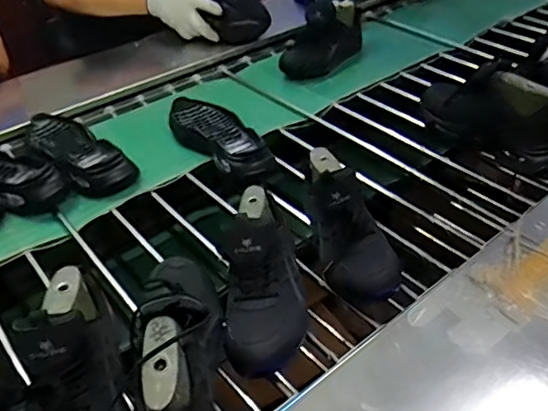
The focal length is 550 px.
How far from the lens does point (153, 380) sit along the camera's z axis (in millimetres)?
512

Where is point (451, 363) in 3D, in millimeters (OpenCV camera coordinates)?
(190, 169, 564)

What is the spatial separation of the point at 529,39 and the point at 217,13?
0.705m

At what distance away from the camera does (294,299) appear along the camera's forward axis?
0.647 metres

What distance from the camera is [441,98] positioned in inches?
39.10

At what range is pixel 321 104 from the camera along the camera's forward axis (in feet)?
3.649

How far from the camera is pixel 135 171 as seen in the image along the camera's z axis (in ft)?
3.138

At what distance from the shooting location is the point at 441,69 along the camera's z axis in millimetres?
1220

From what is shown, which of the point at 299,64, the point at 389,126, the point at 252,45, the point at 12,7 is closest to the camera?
the point at 389,126

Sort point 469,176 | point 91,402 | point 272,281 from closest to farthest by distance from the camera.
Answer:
1. point 91,402
2. point 272,281
3. point 469,176

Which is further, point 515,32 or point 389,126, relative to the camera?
point 515,32

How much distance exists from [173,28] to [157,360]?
97.2 centimetres

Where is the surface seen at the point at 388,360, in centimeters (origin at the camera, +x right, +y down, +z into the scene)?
(12.3, 16.6, 57.1)

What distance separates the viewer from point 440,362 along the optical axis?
56.8 centimetres

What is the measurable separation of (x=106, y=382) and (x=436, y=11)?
1314 millimetres

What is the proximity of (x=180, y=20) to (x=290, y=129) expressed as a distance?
44.6 centimetres

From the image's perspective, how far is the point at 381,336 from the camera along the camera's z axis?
60.0 cm

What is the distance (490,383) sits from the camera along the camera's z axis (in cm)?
53.4

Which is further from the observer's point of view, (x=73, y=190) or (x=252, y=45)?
(x=252, y=45)

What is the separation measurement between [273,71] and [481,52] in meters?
0.480

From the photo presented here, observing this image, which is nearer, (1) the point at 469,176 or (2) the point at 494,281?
(2) the point at 494,281

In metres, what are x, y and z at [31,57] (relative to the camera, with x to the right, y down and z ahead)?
(-1.002, -0.615, 2.425)

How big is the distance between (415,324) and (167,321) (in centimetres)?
27.4
